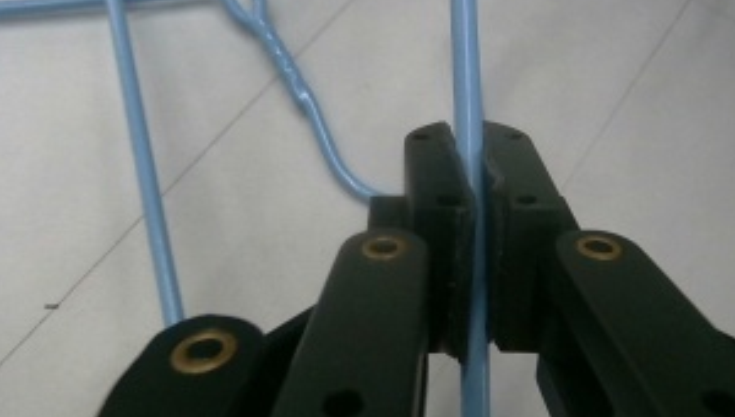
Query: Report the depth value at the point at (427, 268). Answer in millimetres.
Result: 76 millimetres
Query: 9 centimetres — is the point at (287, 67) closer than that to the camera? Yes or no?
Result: no
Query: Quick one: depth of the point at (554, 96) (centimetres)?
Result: 16.4 centimetres
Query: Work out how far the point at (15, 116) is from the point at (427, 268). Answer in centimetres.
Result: 15.0 centimetres
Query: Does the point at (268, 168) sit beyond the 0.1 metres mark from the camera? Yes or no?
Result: yes
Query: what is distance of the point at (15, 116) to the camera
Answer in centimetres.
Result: 17.0 centimetres
